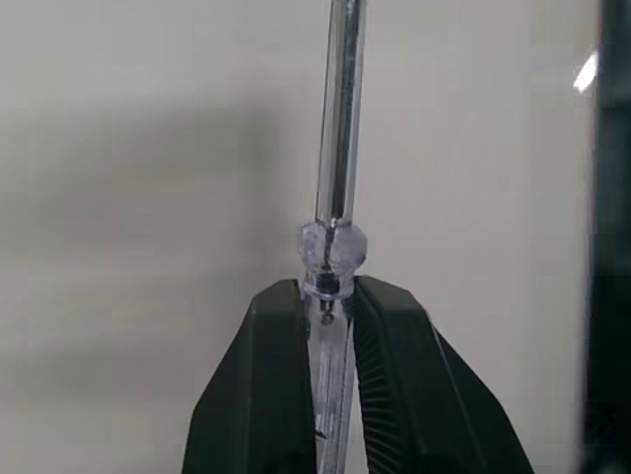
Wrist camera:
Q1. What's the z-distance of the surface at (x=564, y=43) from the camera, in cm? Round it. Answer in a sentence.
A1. Seen from the camera, the surface at (x=564, y=43) lies at a depth of 12 cm.

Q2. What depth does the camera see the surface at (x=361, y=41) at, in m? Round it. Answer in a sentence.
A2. From where the picture was taken, the surface at (x=361, y=41) is about 0.09 m away.

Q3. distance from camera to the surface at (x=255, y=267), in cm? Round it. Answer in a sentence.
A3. From the lens, the surface at (x=255, y=267) is about 11 cm away.

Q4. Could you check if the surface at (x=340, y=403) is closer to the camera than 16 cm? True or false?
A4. true

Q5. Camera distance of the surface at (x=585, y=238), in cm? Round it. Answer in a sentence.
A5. The surface at (x=585, y=238) sits 13 cm from the camera.

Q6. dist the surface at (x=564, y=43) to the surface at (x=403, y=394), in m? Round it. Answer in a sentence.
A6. The surface at (x=403, y=394) lies at a distance from the surface at (x=564, y=43) of about 0.09 m.

